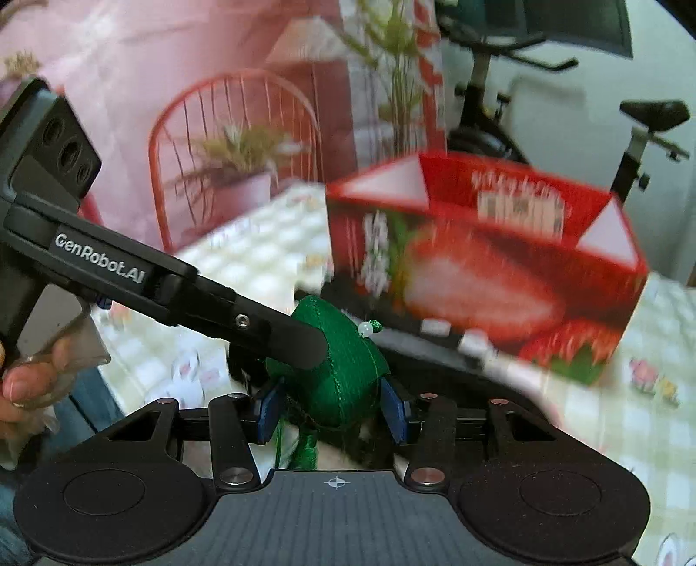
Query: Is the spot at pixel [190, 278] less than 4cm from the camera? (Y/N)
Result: N.
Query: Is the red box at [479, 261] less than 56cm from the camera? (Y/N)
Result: Y.
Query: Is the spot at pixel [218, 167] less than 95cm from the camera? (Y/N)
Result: Y.
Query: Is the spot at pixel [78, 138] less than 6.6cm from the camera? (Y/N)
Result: N.
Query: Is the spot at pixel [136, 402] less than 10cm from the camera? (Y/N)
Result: N.
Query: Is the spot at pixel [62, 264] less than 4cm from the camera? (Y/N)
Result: N.
